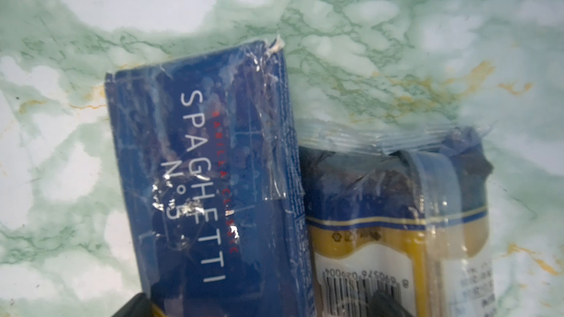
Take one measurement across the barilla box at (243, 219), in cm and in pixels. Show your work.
Physical size ≈ 7.0 cm
Edge pixels: (132, 236), (304, 211)
Size in the image = √((304 − 132)² + (236 − 211)²) = 174 px
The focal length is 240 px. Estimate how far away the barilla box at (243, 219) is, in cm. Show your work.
Depth = focal length × physical size ÷ size in the image = 240 × 7.0 ÷ 174 = 9.7 cm
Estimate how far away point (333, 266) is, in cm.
10.0
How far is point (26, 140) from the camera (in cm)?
13.5
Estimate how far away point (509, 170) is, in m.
0.112
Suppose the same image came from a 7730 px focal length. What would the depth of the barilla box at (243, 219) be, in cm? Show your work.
Depth = focal length × physical size ÷ size in the image = 7730 × 7.0 ÷ 174 = 311.0 cm
